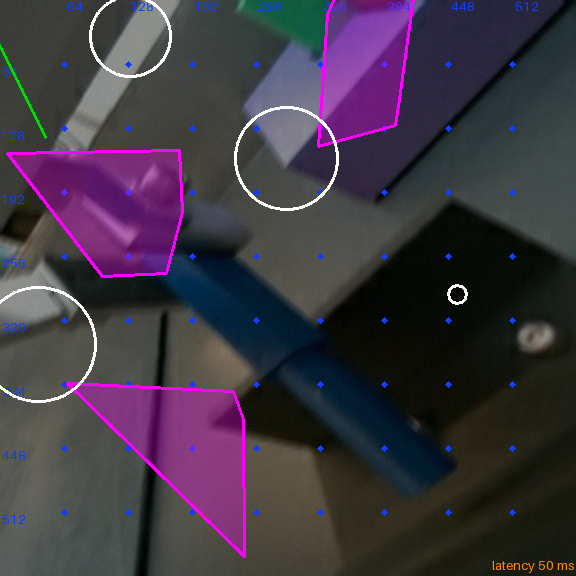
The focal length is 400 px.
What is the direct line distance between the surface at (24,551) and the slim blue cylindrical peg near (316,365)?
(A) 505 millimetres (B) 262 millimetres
B
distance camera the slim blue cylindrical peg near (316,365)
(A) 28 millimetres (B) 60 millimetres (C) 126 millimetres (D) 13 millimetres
C
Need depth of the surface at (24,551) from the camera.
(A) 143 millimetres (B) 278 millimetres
B
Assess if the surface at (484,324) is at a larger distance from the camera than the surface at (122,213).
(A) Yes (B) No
A
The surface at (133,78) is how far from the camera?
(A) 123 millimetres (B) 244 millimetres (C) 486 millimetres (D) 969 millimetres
C
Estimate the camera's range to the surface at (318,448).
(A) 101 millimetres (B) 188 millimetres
B
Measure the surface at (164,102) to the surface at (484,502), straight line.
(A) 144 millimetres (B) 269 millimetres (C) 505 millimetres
C
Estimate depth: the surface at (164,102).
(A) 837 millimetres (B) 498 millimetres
B
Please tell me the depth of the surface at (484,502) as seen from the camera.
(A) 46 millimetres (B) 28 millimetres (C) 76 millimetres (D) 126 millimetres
D
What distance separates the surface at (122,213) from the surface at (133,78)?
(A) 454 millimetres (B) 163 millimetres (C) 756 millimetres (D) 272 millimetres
A
